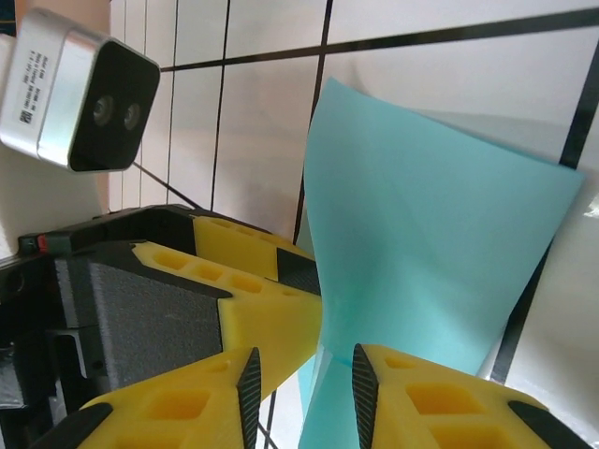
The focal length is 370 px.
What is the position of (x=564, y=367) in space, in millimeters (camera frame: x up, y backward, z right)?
(-33, -88, 64)

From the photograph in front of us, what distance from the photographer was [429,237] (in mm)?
116

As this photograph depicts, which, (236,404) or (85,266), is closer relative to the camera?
(236,404)

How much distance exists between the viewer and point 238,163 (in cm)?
21.9

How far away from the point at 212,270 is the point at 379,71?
89mm

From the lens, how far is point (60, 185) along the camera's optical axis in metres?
0.13

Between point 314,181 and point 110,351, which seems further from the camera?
point 314,181

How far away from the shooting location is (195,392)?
0.07m

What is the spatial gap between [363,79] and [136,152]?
0.308ft

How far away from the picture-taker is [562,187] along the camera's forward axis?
0.283 feet

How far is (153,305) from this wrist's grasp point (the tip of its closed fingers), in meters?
0.04

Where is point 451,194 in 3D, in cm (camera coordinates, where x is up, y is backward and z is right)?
(1.0, -10.9, 4.5)

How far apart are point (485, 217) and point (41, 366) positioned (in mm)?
133

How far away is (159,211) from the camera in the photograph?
161mm

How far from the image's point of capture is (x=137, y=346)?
0.326 ft

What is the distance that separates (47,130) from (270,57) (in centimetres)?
11.3

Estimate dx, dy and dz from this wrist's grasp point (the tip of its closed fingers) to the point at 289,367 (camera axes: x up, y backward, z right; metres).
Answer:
(-0.007, -0.018, -0.005)

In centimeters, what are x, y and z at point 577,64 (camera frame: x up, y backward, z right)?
(3.7, -8.3, 6.3)

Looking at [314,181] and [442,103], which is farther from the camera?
[314,181]

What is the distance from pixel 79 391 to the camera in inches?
4.42

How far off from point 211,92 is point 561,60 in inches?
8.16

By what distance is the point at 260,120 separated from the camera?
7.72 inches

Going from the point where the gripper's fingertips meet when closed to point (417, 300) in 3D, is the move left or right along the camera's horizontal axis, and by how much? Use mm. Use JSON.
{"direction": "right", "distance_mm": 37}

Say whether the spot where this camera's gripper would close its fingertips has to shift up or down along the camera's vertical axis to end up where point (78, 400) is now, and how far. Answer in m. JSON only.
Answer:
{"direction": "down", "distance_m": 0.018}

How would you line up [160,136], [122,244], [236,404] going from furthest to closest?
1. [160,136]
2. [122,244]
3. [236,404]

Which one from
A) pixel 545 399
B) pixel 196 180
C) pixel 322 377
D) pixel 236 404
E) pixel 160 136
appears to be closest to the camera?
pixel 236 404
